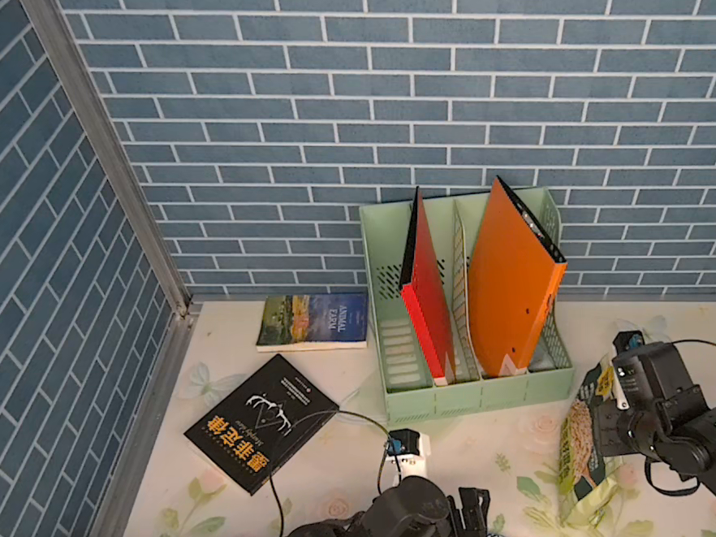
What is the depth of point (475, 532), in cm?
68.5
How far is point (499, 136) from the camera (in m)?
0.988
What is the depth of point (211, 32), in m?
0.864
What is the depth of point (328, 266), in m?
1.209
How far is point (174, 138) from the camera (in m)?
0.989
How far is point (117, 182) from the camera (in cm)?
102.3
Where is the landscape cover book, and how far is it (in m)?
(289, 322), 1.178 m
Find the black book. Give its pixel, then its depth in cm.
(266, 419), 100.8 cm
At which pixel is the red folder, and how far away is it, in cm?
(424, 281), 113.5 cm
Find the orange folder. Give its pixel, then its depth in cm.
(515, 273), 91.7 cm
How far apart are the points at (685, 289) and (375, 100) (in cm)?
74.5
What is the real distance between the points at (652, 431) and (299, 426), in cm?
61.0
